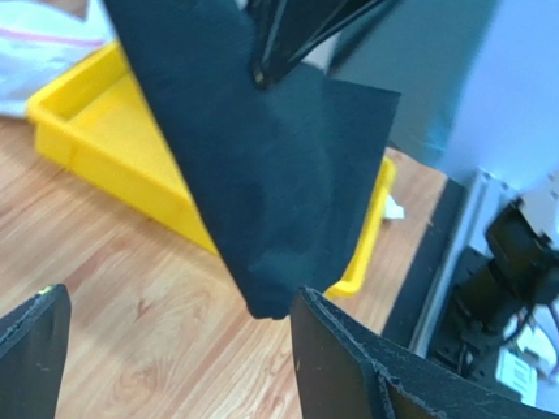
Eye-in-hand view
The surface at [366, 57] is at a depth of 64.8 centimeters.
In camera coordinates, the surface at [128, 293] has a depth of 50.1 centimeters.
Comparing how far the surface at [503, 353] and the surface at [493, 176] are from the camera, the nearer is the surface at [503, 353].
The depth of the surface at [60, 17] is 61.3 centimeters.
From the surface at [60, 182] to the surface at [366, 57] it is 35.8 centimeters.
